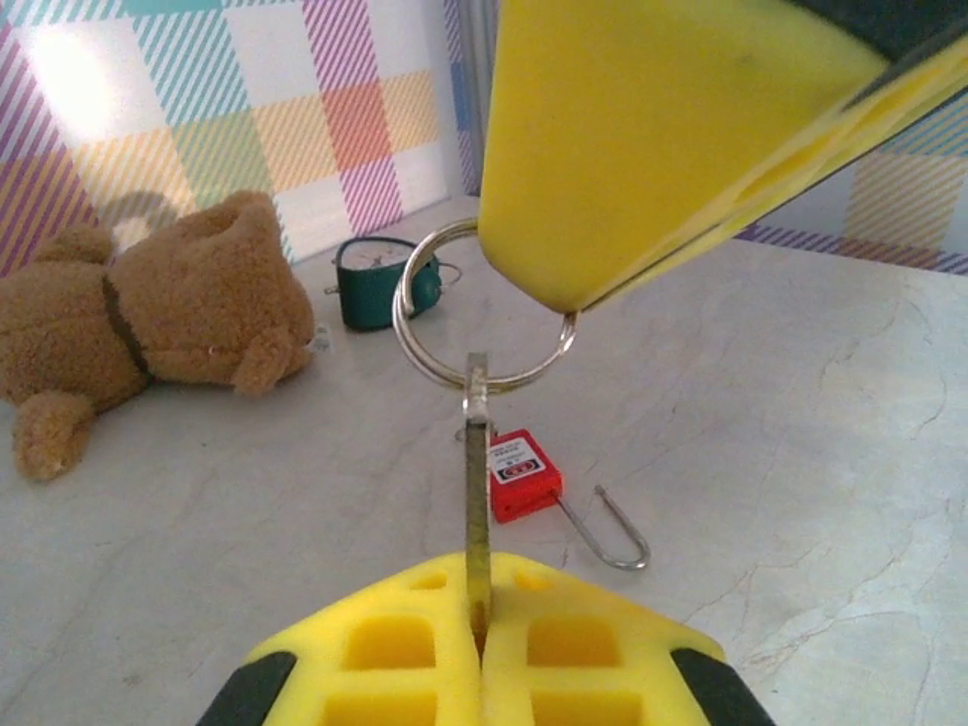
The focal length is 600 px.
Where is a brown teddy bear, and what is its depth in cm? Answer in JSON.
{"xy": [203, 303], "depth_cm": 39.7}
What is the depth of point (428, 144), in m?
0.790
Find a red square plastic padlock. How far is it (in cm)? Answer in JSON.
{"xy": [525, 480], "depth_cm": 31.2}
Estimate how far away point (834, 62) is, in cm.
4.4
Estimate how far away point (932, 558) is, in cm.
27.0
